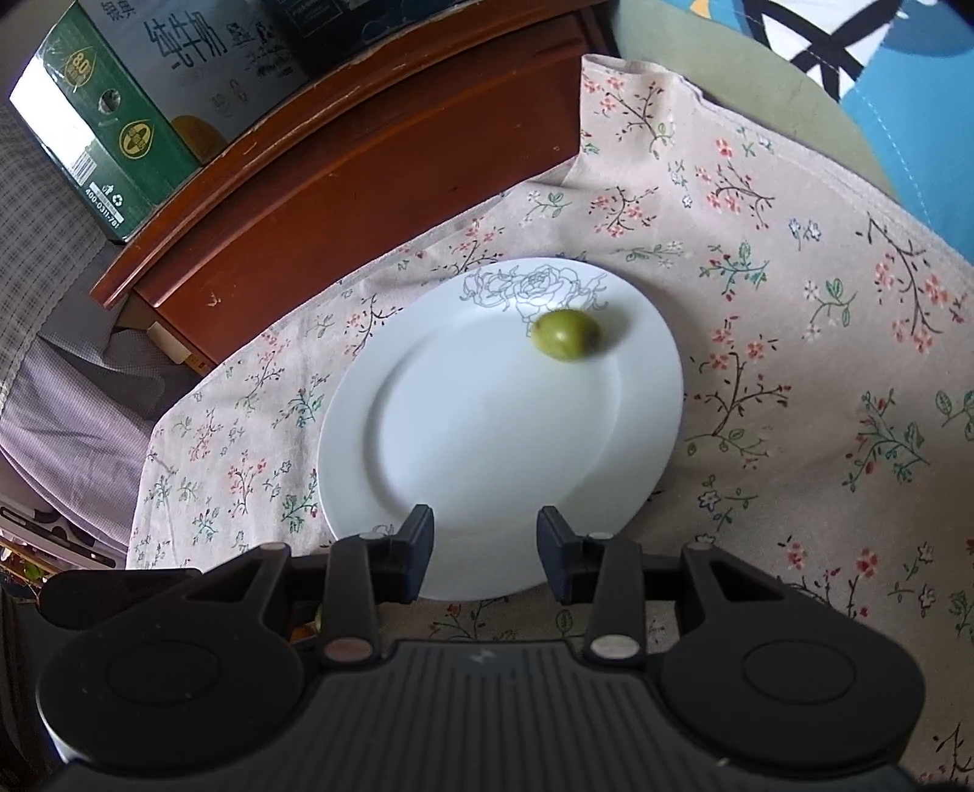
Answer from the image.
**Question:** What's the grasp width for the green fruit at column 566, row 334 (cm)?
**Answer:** About 3.5 cm

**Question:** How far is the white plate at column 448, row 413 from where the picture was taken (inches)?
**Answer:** About 9.8 in

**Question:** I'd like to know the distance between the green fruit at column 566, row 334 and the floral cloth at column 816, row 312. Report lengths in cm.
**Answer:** About 12.9 cm

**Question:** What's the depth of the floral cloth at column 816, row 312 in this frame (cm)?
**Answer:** About 17.1 cm

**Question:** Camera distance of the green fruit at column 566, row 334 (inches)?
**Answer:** About 8.5 in

